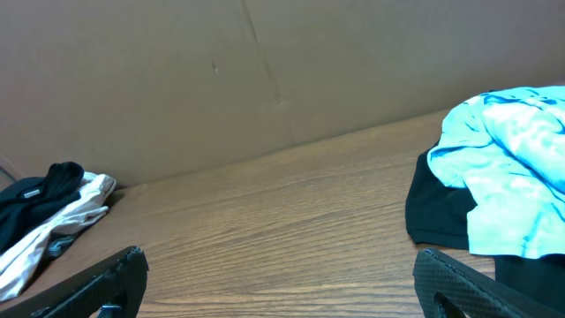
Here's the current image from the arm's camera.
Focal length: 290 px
1. How much larger is the depth of the spot at column 64, row 274 than that of the black cloth at pixel column 442, row 216?
19.2 cm.
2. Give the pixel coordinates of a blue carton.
Not in the image.
3. I want to know how far the tee at pixel column 511, row 168 is from the camera.
33.1 cm.
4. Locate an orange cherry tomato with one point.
Not in the image.
